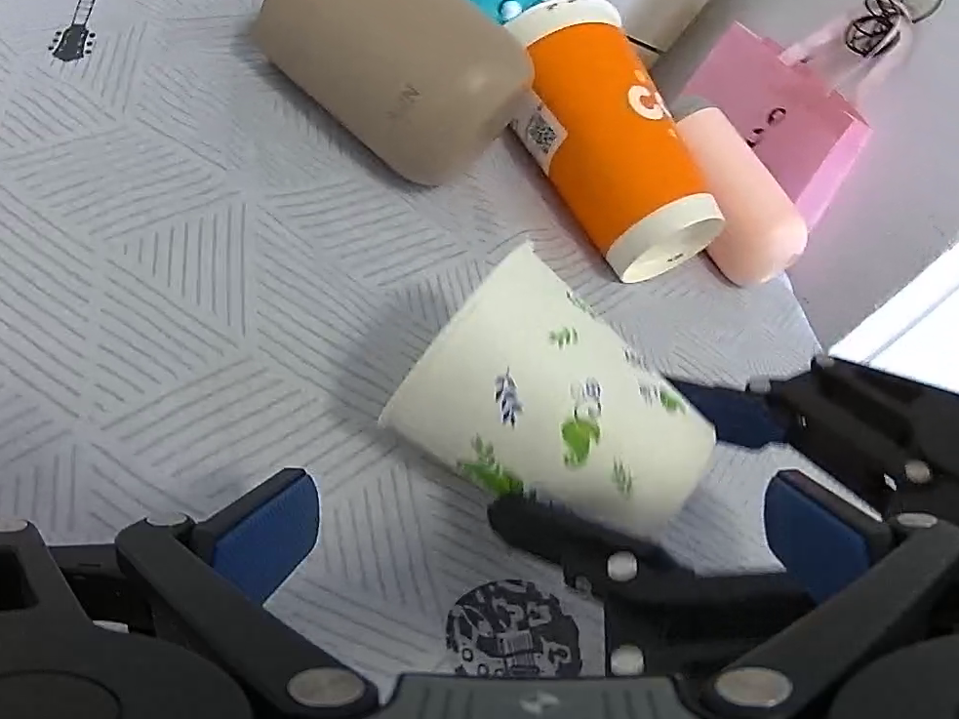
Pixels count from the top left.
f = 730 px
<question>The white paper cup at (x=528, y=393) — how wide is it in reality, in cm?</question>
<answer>My estimate is 5.4 centimetres.</answer>
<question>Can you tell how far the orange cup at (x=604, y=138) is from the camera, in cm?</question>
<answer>The camera is 32.5 centimetres from the orange cup at (x=604, y=138).</answer>
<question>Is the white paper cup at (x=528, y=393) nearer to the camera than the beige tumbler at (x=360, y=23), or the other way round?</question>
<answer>The white paper cup is nearer.</answer>
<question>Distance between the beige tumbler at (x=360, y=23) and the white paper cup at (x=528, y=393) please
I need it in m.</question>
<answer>Estimated: 0.160 metres.</answer>
